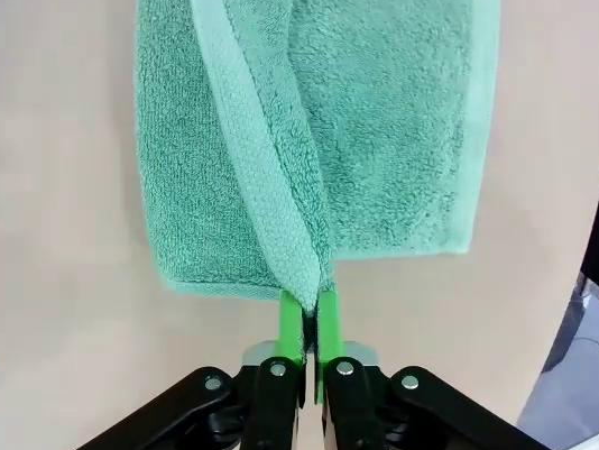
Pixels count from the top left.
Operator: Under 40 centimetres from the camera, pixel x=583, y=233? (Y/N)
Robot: Y
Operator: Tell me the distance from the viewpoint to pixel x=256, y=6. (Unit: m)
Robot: 0.15 metres
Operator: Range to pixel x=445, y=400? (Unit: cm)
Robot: 9 centimetres
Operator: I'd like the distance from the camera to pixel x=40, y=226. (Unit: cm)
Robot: 20 centimetres
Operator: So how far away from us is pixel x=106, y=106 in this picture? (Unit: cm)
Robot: 19 centimetres
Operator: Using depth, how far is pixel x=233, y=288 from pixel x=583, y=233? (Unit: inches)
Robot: 11 inches
